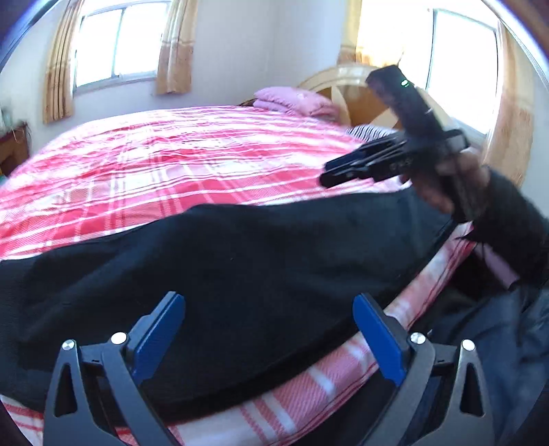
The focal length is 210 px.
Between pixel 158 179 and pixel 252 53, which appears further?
pixel 252 53

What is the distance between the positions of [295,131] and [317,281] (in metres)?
0.698

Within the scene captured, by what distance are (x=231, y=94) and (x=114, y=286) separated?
8.032 feet

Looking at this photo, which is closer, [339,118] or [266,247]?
[266,247]

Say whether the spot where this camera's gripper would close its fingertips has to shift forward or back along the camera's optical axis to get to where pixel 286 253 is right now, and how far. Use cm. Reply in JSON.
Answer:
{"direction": "forward", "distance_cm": 5.6}

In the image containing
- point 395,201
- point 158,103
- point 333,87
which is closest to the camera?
point 395,201

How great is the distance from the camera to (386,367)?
63mm

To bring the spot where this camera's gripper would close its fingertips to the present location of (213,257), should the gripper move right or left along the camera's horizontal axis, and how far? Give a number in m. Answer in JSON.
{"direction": "left", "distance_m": 0.042}

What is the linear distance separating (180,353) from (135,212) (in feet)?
0.545

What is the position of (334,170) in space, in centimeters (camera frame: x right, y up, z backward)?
(7.1, 6.8, -20.9)

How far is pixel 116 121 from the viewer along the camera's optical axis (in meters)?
0.719

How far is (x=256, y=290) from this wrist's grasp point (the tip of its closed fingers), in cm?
2.4

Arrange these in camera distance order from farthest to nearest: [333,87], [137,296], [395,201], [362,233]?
1. [333,87]
2. [395,201]
3. [362,233]
4. [137,296]

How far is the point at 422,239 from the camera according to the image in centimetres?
25.0

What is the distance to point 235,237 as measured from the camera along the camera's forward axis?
0.590 feet

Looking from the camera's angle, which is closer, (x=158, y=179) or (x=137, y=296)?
(x=137, y=296)

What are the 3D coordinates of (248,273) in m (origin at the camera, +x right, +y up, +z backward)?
(-0.015, -0.031, -0.160)

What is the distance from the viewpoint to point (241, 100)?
204.5 cm

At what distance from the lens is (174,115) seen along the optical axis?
83.6cm

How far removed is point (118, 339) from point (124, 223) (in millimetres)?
164

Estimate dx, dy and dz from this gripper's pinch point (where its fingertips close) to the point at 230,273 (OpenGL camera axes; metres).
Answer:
(-0.029, 0.005, -0.025)

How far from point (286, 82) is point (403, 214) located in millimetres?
2155

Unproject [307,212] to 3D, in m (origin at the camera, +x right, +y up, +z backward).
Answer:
(0.046, 0.025, -0.240)

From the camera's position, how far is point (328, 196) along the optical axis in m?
0.284

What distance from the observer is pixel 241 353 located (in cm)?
11.6

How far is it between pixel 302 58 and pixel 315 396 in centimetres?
229.8

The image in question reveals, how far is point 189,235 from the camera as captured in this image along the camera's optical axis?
163 mm
